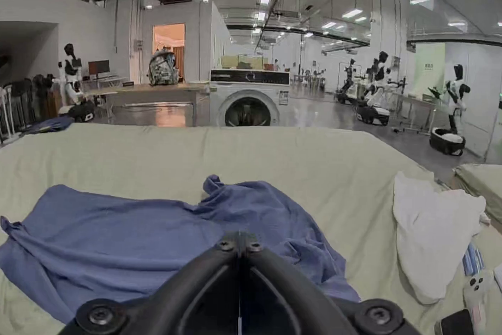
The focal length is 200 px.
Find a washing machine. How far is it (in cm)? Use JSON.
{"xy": [244, 97], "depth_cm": 144.0}
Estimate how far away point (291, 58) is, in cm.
707.4
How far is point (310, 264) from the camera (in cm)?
24.7
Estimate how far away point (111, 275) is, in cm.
23.2
